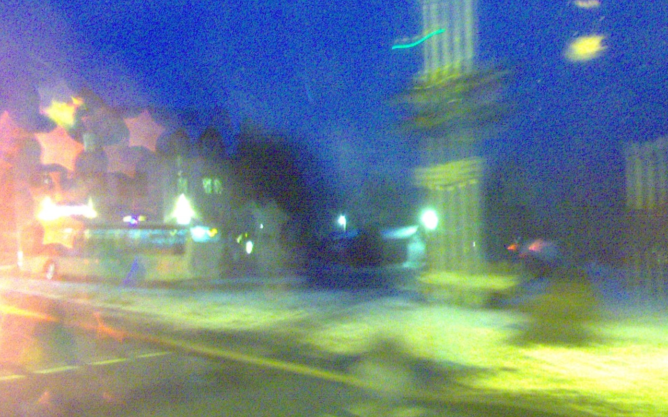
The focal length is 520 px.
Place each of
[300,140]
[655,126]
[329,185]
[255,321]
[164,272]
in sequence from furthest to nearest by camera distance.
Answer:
[329,185], [300,140], [164,272], [255,321], [655,126]

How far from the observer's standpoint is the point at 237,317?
36.4ft

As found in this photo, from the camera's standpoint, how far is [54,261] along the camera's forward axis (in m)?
26.4

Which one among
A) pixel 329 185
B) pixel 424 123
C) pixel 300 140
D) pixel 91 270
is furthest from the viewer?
pixel 329 185

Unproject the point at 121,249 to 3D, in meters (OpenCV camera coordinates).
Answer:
(-10.38, 1.91, 24.75)

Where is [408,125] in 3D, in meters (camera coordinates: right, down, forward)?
(0.87, -0.94, 6.30)

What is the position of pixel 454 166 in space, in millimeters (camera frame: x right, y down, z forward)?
(1353, -453, 6065)

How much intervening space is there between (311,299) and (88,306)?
7051mm

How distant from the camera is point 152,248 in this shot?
2374 centimetres

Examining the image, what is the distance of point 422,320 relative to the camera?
36.7ft

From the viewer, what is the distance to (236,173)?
28778 millimetres

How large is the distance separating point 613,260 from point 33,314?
64.8 m

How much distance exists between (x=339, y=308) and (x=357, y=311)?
0.88 meters

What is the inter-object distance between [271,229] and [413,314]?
61.1ft

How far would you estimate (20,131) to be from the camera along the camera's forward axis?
145 feet

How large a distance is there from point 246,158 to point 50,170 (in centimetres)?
2397

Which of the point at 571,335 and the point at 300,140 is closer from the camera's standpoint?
the point at 571,335

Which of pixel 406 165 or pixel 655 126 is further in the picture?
pixel 655 126

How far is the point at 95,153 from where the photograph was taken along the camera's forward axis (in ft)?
148

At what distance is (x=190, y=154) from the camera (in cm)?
4808

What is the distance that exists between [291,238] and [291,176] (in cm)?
3262

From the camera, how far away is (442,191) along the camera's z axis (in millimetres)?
6170

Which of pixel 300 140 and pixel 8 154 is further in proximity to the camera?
pixel 300 140
